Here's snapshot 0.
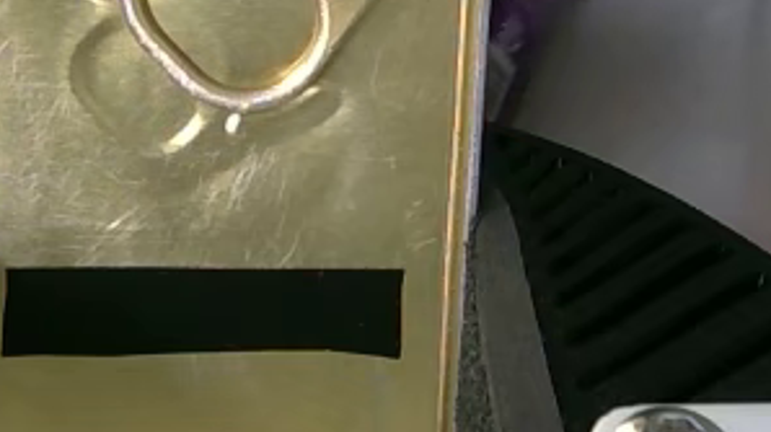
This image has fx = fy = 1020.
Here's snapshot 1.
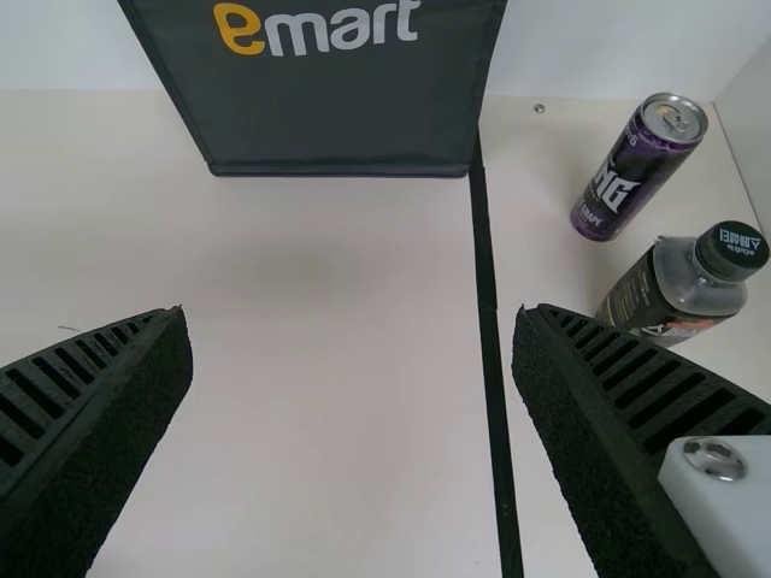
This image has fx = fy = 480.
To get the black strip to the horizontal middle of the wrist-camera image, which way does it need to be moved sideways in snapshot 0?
right
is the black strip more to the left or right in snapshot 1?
right
